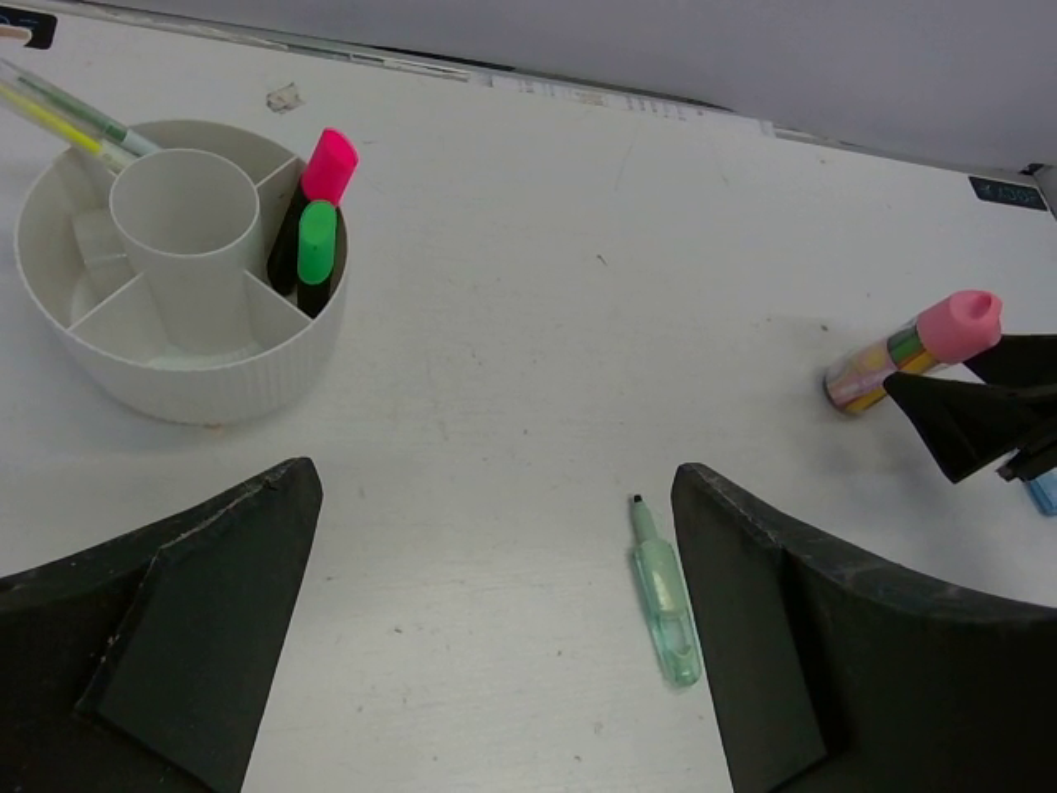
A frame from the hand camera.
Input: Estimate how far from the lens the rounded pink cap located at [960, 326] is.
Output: Roughly 41.1 cm
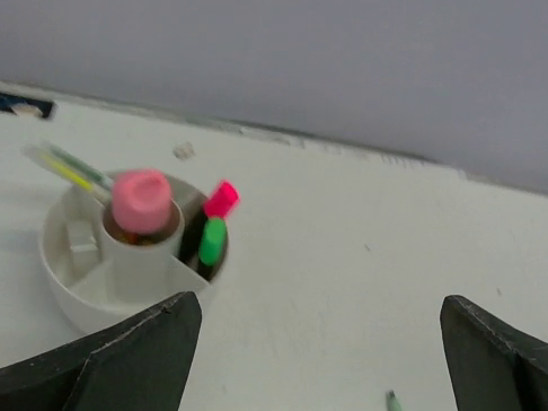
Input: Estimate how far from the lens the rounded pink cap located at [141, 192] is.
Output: Roughly 32.3 cm
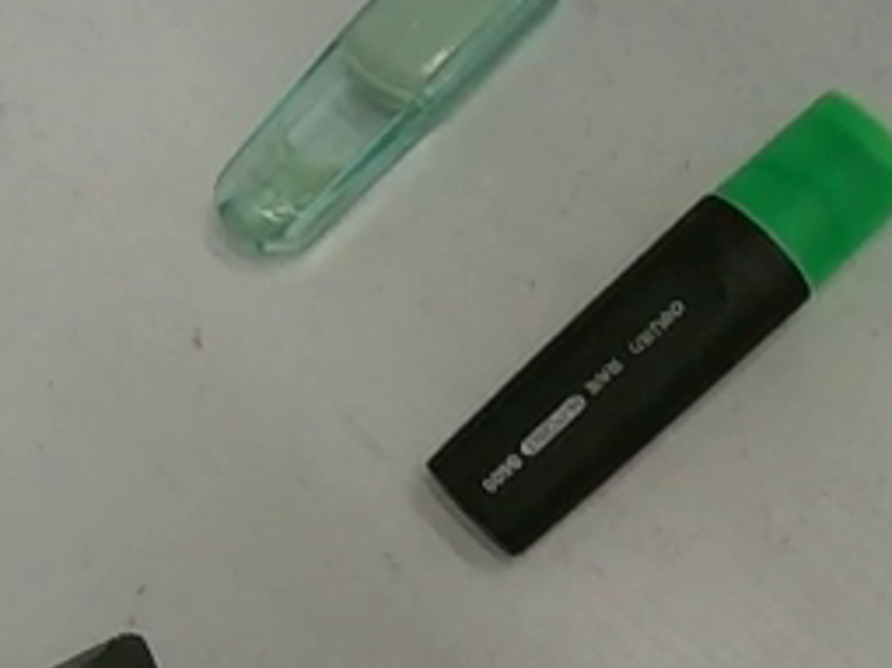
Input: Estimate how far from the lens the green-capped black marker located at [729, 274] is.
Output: Roughly 24.6 cm
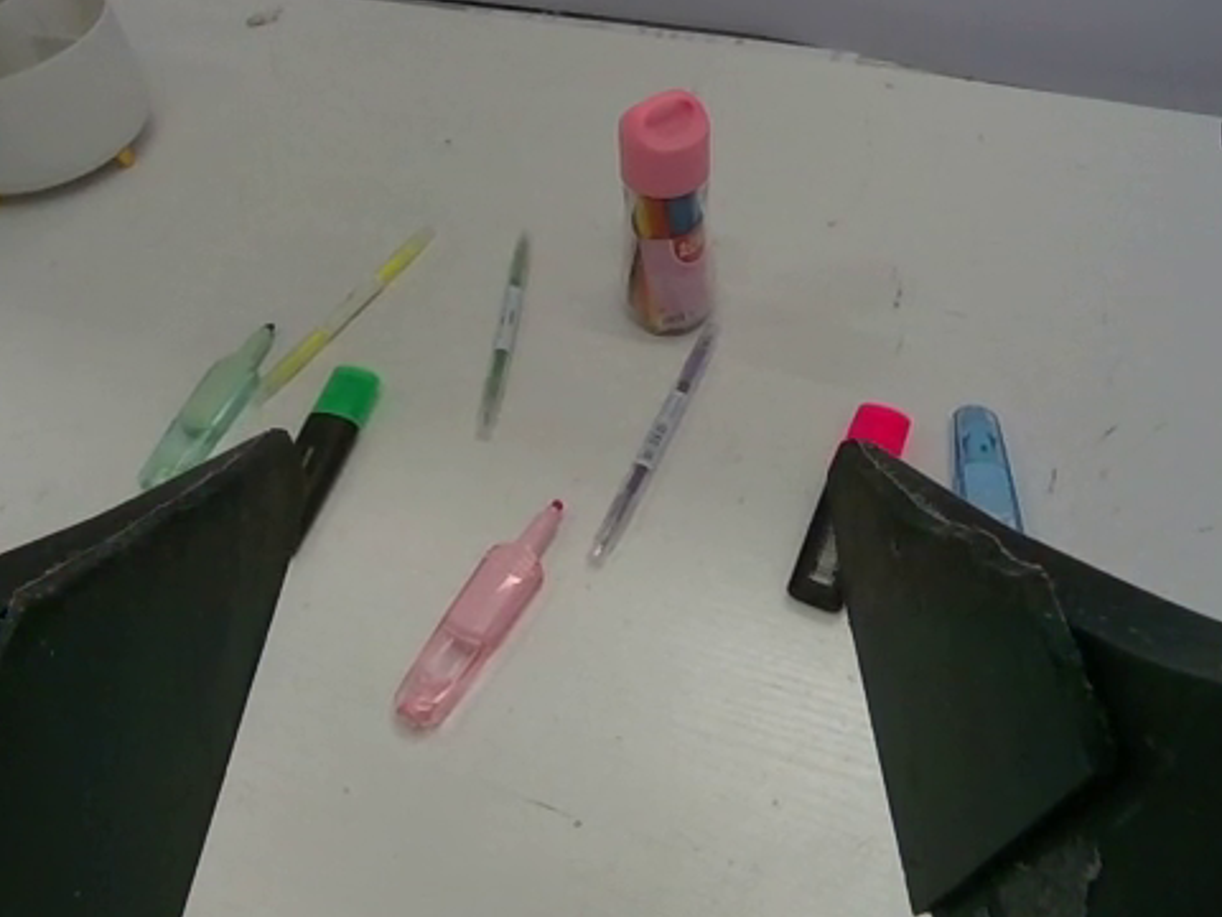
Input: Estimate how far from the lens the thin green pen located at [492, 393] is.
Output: Roughly 51.3 cm
